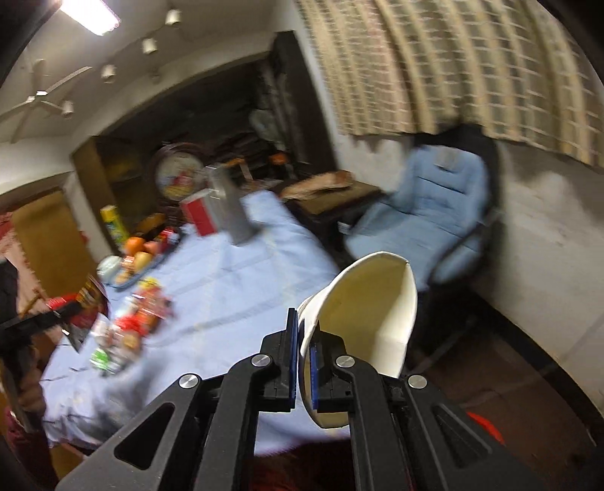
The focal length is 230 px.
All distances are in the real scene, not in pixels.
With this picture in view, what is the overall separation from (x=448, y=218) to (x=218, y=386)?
3.105 feet

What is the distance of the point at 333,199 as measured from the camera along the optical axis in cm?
145.9

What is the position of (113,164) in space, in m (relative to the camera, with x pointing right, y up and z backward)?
(-2.531, 1.239, -2.145)

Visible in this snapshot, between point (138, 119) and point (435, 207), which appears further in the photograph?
point (138, 119)

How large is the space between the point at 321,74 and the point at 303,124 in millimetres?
468

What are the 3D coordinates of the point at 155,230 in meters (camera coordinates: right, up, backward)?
(-1.669, 0.291, -2.234)

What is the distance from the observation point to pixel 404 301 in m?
0.131

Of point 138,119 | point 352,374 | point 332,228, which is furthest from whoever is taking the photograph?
point 138,119

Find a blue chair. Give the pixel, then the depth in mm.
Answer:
[427, 230], 842 mm

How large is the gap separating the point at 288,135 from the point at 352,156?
92.3 cm

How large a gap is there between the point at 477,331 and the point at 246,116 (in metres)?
4.720

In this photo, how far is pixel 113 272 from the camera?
74.5cm

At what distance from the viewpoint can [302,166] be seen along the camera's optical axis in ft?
6.922

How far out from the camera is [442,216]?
0.800m

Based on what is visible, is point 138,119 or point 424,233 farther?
point 138,119

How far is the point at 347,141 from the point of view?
1556mm

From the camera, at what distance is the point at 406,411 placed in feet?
0.189

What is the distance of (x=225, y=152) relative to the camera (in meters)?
4.117

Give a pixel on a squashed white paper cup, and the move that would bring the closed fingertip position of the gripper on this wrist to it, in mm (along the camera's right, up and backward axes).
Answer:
(362, 325), offset (37, -7, -9)
